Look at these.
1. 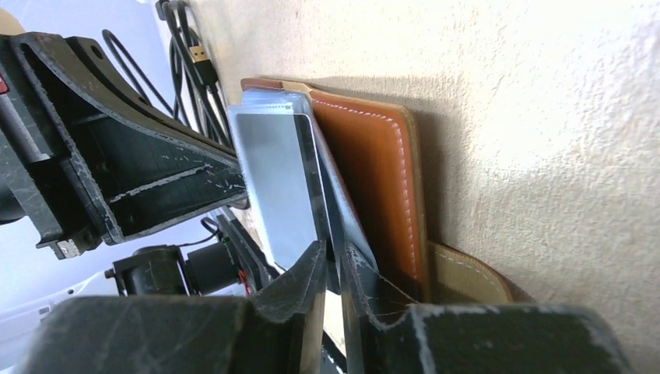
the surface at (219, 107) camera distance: 0.294 m
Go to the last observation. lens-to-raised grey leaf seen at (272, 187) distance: 0.162 m
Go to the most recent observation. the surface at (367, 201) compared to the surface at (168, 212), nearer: the surface at (367, 201)
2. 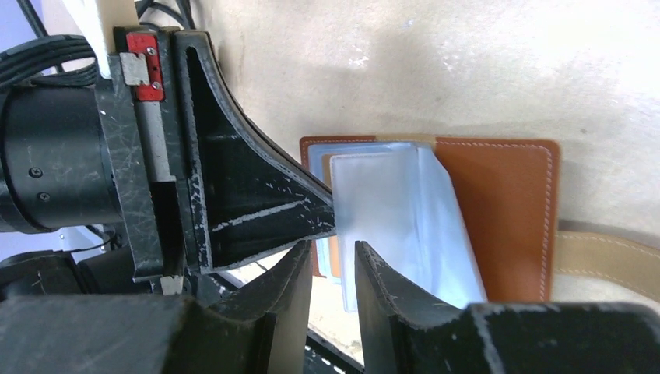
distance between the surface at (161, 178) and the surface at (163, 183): 0.007 m
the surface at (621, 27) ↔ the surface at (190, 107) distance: 0.171 m
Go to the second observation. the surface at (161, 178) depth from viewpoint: 0.121 m
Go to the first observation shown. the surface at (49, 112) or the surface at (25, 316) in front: the surface at (49, 112)
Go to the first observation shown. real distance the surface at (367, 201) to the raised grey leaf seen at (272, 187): 0.060 m
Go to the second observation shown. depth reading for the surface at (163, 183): 0.127 m
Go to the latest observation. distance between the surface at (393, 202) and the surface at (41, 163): 0.147 m
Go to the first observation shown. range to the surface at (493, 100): 0.072 m
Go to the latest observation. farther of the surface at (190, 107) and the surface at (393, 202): the surface at (393, 202)
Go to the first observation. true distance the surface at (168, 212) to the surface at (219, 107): 0.139 m
